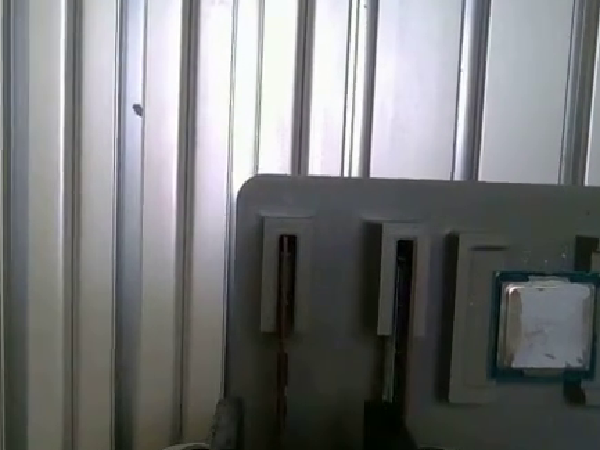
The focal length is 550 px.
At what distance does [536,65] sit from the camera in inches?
7.93

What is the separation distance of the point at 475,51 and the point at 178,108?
0.106 meters

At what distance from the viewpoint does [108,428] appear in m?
0.191

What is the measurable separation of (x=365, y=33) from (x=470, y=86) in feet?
0.135

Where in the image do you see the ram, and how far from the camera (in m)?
[286,285], 0.166 m

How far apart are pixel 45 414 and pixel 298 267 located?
0.361 ft

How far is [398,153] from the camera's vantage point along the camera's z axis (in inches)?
7.78

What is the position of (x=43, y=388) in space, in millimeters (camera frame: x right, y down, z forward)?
(-93, 59, 188)

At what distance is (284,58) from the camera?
7.63 inches

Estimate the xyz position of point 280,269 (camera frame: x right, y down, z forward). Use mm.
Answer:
(-6, 14, 166)

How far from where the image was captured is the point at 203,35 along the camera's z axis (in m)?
0.191

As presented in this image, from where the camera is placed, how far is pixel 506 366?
0.184 m

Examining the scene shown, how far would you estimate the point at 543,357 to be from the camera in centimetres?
18.4

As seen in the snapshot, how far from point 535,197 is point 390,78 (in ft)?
0.213

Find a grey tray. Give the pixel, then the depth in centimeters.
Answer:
(348, 212), 18.8 centimeters

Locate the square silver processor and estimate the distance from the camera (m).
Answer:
[545,323], 0.183 m

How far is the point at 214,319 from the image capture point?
193mm
